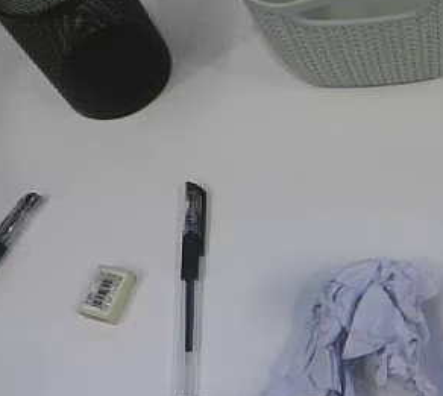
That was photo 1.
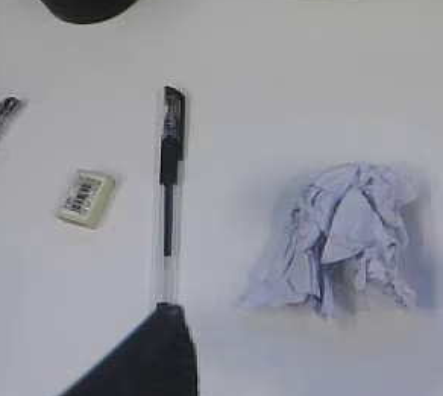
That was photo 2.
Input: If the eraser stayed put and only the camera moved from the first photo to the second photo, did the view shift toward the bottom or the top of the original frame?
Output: The bottom
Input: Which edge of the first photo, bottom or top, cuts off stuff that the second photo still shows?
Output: Bottom
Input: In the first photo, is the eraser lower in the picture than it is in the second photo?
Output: Yes
